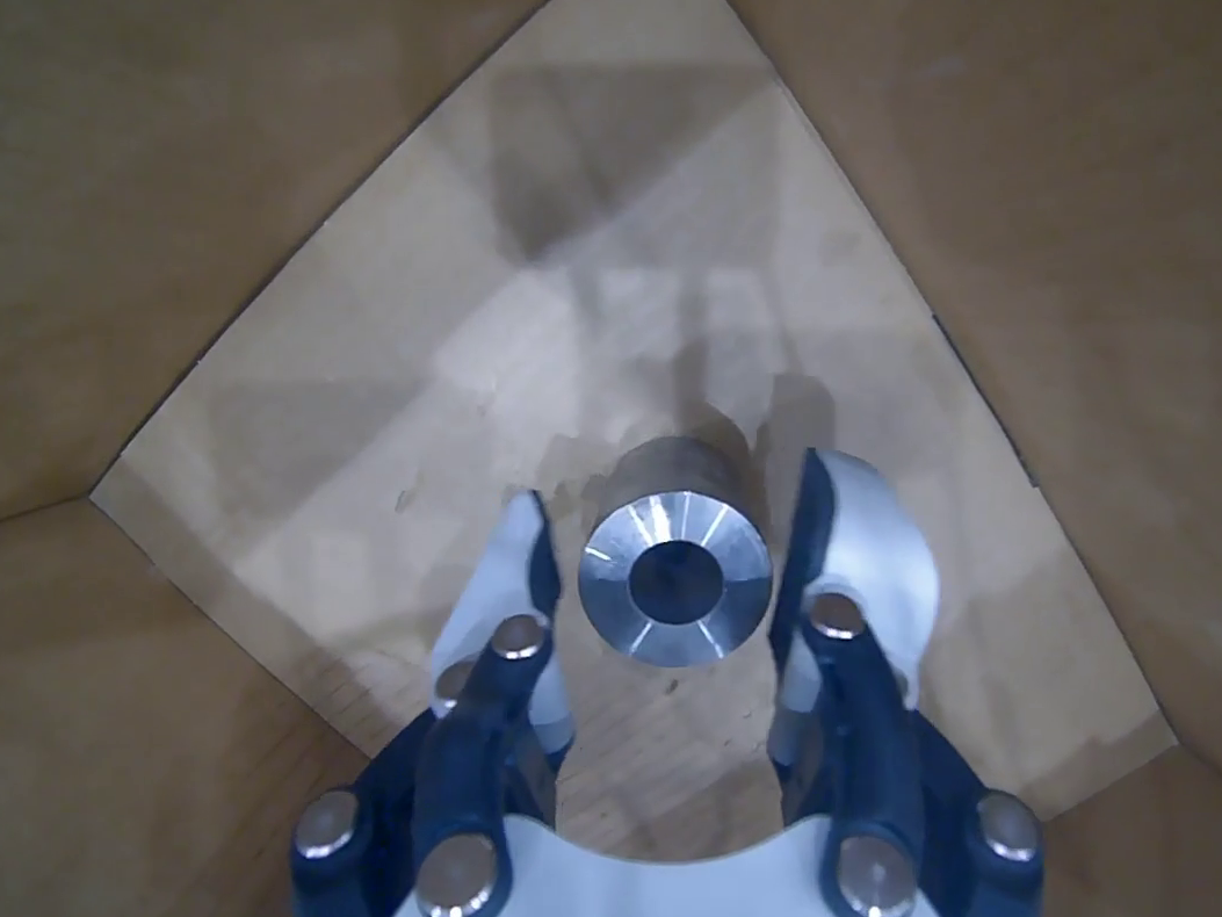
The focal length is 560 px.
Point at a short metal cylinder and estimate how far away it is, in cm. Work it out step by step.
Position in the image: (677, 562)
Edge pixels: (596, 525), (769, 585)
Apparent size = sqrt((769 - 596)**2 + (585 - 525)**2) = 183 px
Actual size ~ 3.6 cm
Distance = focal length * actual size / apparent size = 560 * 3.6 / 183 = 11.0 cm
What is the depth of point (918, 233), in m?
0.12
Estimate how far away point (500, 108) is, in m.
0.13
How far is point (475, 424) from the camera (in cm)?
15.3
